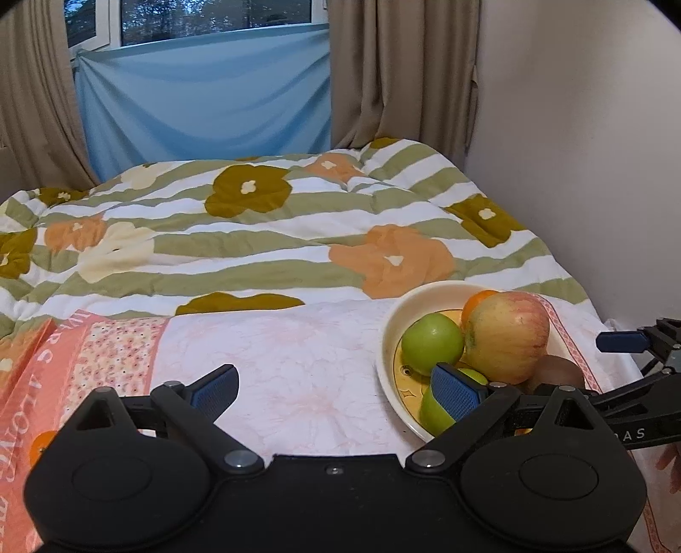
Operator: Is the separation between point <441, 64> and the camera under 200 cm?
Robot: Yes.
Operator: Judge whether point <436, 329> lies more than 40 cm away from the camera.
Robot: No.
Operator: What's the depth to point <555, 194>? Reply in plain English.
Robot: The distance from the camera to point <555, 194> comes out to 84.2 cm.
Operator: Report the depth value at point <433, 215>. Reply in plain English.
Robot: Looking through the camera, point <433, 215> is about 78.5 cm away.
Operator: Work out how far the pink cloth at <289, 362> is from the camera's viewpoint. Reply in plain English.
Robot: In this image, the depth of the pink cloth at <289, 362> is roughly 28.5 cm.
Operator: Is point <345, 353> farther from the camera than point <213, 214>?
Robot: No.
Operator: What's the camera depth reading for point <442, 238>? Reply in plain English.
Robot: The distance between the lens and point <442, 238> is 73.5 cm.
